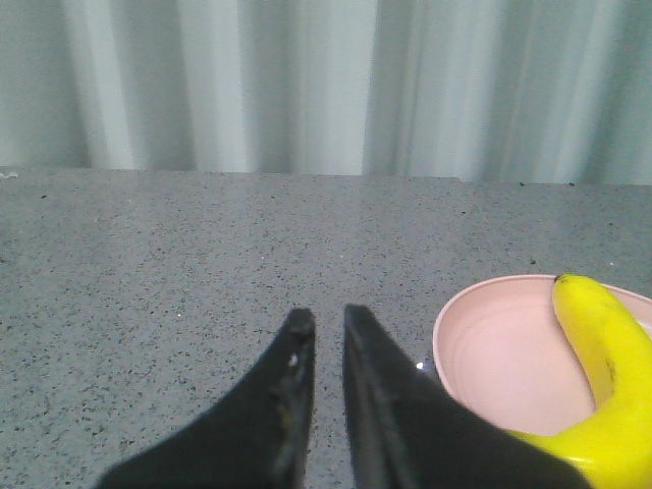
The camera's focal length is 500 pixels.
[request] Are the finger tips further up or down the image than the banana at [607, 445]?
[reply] Up.
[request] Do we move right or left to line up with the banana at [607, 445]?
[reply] right
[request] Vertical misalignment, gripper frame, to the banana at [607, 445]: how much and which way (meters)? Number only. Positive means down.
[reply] +0.109
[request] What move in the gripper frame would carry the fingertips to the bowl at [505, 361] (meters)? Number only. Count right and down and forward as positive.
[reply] [+0.126, +0.137, +0.192]
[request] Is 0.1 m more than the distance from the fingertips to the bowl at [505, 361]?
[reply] No.
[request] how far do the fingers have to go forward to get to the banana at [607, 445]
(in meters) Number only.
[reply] 0.087
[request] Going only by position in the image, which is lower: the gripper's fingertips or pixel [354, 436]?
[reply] Pixel [354, 436].
